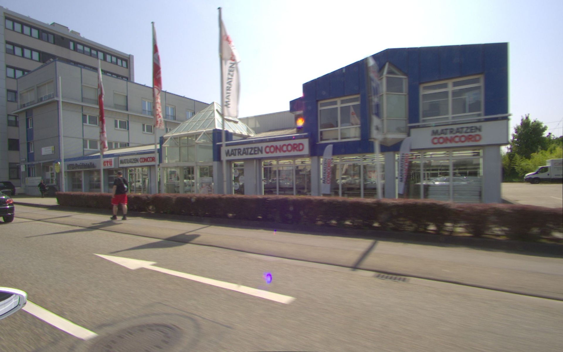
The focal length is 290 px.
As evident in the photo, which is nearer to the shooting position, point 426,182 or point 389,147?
point 389,147

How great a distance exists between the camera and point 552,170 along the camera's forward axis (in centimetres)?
3508

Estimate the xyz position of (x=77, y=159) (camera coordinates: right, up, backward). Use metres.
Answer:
(-20.48, 2.09, -28.83)

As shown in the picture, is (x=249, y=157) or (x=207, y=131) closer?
(x=249, y=157)

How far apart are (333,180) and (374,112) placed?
40.3 feet

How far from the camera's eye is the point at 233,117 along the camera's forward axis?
391 inches

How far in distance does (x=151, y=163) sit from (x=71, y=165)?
41.0 ft

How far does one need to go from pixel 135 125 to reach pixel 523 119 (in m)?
60.5

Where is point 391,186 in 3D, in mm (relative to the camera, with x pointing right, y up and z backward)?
(5308, -230, -13981)

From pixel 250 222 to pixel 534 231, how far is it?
6838mm

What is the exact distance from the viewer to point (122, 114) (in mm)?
37195

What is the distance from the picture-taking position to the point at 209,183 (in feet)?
58.8

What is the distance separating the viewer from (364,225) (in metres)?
7.36

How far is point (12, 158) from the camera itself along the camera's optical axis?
40.8 m

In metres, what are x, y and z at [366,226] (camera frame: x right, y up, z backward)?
(2.18, -1.12, -7.42)

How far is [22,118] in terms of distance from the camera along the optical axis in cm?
3656

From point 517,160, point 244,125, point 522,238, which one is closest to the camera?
point 522,238

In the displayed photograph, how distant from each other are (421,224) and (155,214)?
948 cm

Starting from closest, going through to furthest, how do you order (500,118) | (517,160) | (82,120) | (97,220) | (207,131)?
(97,220) < (500,118) < (207,131) < (82,120) < (517,160)

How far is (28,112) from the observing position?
35.4 meters

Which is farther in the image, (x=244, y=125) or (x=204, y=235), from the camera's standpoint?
(x=244, y=125)

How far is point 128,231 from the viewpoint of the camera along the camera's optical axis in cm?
859

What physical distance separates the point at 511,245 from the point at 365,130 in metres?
9.59
